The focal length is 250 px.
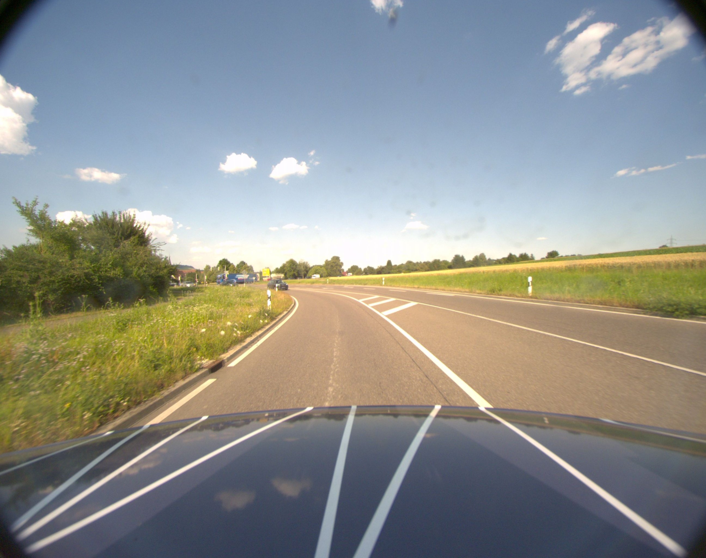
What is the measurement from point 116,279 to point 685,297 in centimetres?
2448

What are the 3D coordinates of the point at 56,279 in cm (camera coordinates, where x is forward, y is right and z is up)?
(1013, -1217, 10)

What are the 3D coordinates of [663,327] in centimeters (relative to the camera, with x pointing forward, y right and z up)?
(617, 770, -115)

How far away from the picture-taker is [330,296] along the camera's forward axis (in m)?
22.5

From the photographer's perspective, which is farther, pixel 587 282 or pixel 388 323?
pixel 587 282

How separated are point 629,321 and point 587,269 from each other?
16.1 m

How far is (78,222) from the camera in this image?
618 inches

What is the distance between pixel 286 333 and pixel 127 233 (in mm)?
29778

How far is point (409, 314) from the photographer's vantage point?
10.3 m

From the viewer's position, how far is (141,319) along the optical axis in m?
7.74

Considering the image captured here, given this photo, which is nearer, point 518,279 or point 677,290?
point 677,290

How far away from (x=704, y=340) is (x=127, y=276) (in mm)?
23093

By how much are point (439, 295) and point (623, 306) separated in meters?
9.60

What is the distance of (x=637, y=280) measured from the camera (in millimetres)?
11615

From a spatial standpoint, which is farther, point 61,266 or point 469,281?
point 469,281

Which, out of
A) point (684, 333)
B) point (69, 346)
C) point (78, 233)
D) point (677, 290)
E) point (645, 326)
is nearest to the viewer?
point (69, 346)

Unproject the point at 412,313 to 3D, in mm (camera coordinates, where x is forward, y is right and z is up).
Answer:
(10548, 2484, -1340)

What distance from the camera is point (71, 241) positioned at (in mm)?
12330

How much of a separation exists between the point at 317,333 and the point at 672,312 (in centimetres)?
970

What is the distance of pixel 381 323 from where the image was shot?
872 centimetres

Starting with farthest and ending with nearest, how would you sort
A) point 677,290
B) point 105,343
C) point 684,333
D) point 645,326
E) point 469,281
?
point 469,281, point 677,290, point 645,326, point 684,333, point 105,343

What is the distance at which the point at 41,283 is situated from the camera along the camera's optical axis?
32.3ft

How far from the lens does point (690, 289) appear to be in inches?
360
